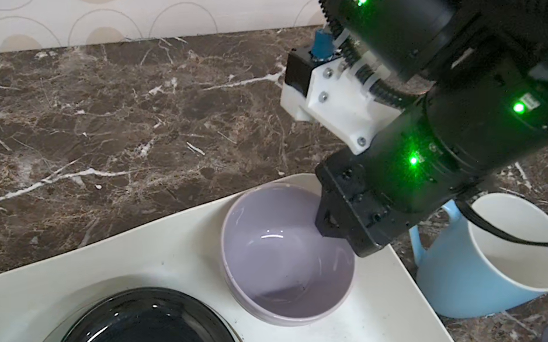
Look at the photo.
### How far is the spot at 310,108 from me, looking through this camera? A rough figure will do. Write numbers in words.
three hundred one millimetres

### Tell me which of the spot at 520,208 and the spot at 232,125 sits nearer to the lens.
the spot at 520,208

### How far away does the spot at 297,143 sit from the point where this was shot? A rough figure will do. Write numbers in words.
four hundred ninety-nine millimetres

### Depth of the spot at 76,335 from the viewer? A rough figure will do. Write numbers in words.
two hundred seventy millimetres

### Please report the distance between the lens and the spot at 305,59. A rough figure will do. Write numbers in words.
two hundred ninety-nine millimetres

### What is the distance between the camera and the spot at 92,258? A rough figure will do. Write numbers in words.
two hundred ninety-four millimetres

